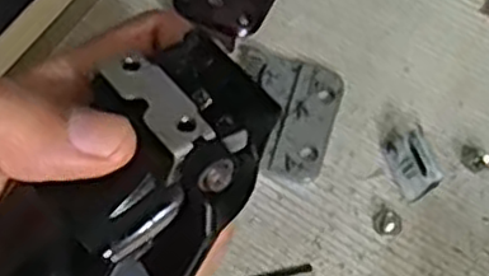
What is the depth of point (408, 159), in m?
0.268
